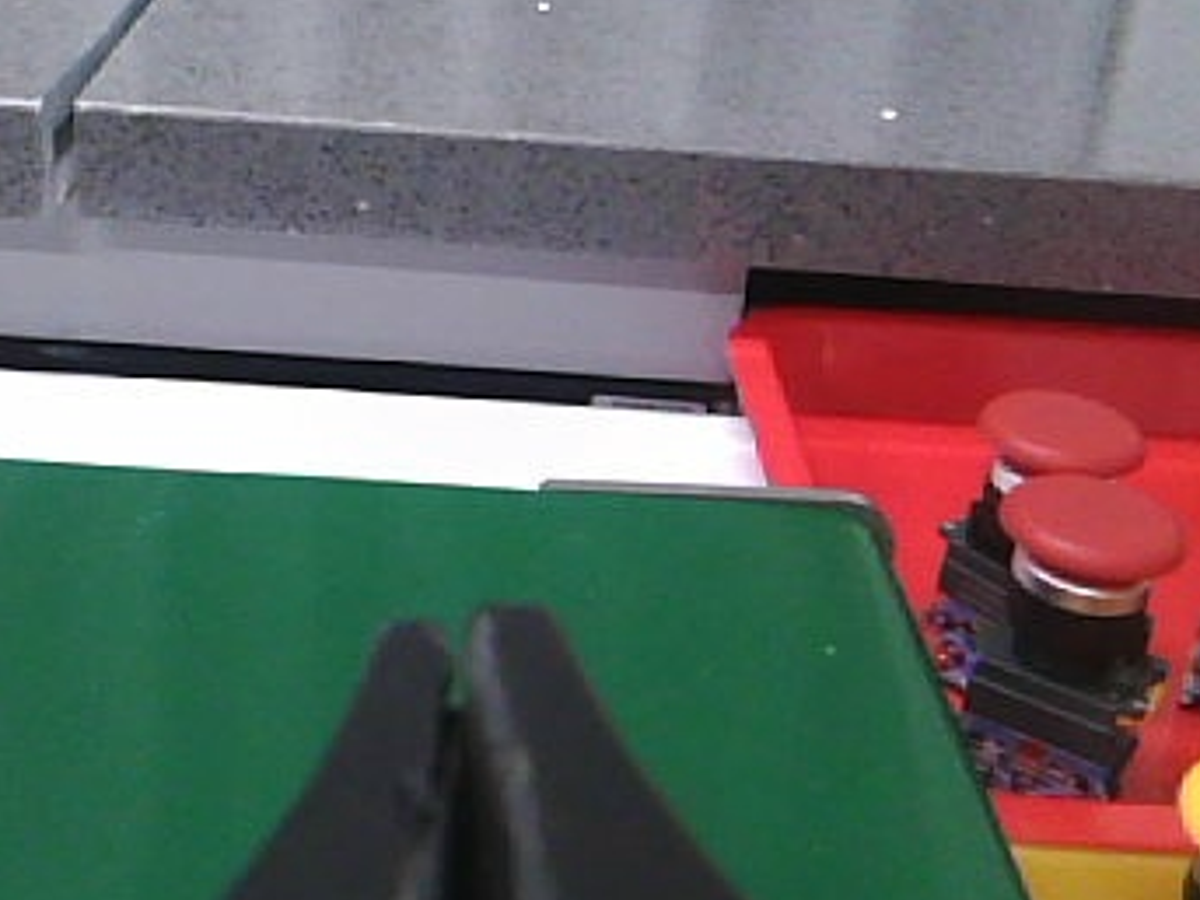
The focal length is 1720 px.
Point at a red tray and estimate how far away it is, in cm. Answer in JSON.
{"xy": [865, 404], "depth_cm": 57.2}
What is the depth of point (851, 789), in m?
0.299
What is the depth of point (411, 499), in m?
0.376
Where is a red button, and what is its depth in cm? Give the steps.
Position in the image: (1089, 530)
Edge pixels: (1009, 532), (1180, 532)
Size in the image = 1180 - 1009 = 171 px
Real size ≈ 3.5 cm
Distance = focal length · real size / size in the image = 1720 · 3.5 / 171 = 35.2 cm
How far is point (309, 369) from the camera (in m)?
0.582
